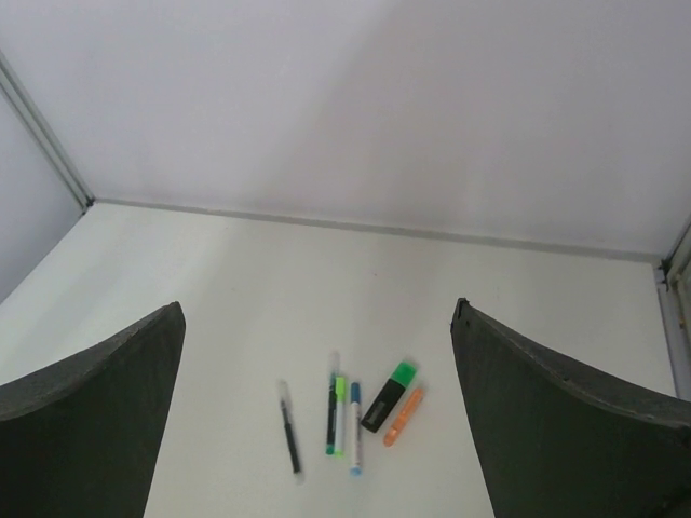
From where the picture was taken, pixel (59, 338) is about 77 cm away.
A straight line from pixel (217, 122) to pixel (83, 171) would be 41 cm long.
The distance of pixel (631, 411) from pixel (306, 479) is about 57 cm.
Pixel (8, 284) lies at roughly 92 cm from the camera.
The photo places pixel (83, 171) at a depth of 100 cm.
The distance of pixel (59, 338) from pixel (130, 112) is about 42 cm.
